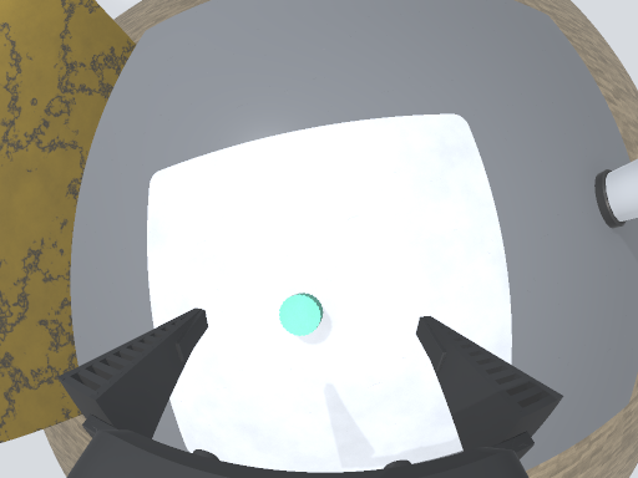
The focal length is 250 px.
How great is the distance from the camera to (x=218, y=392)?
228mm

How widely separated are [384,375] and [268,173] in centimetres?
23.8

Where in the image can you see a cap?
(300, 314)

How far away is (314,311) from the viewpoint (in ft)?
0.683

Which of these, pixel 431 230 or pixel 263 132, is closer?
pixel 431 230

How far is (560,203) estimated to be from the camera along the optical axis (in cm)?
20.6

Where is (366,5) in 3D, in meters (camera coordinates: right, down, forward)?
(0.082, -0.397, 0.284)

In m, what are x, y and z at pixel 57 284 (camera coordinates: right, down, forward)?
(-0.520, 0.091, 0.292)

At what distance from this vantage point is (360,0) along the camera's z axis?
0.945 feet

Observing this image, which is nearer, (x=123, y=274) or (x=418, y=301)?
(x=418, y=301)

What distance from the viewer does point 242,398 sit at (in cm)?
22.4

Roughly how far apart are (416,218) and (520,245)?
0.423ft

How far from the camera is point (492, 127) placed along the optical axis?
0.756 feet

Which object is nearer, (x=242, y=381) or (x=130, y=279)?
(x=242, y=381)

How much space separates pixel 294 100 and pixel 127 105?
0.344 metres

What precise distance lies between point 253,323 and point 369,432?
17.2cm

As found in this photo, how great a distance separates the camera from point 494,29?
0.825 ft

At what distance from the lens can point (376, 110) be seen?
0.251 m
